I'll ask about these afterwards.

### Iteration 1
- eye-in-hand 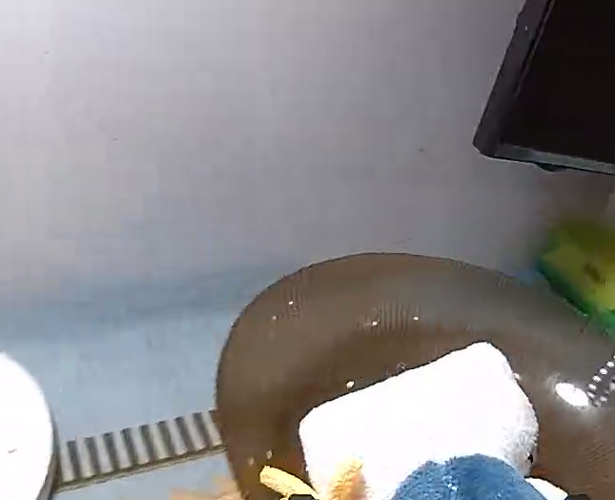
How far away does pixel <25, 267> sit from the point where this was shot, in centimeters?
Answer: 33.3 centimeters
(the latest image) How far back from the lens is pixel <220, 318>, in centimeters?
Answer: 38.8 centimeters
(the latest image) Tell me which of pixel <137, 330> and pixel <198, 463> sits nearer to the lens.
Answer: pixel <198, 463>

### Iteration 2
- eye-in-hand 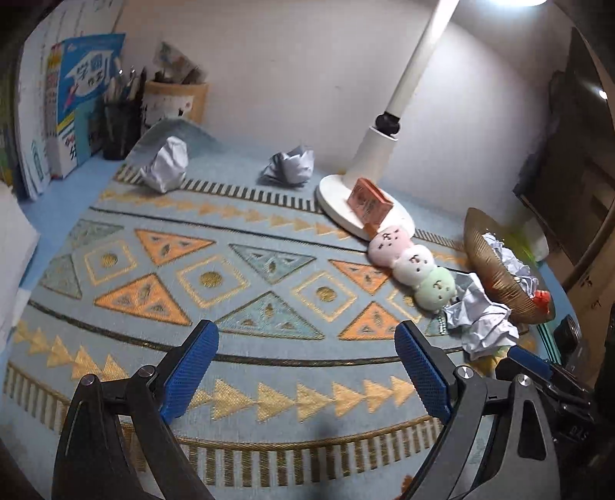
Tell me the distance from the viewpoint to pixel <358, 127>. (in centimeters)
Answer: 34.1 centimeters
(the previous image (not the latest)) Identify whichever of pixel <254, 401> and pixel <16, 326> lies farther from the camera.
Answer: pixel <16, 326>
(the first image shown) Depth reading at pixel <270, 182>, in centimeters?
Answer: 38.6 centimeters
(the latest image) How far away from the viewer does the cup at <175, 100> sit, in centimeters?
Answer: 21.4 centimeters
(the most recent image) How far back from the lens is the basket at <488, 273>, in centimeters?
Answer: 26.1 centimeters
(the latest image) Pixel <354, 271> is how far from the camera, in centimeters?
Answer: 24.2 centimeters
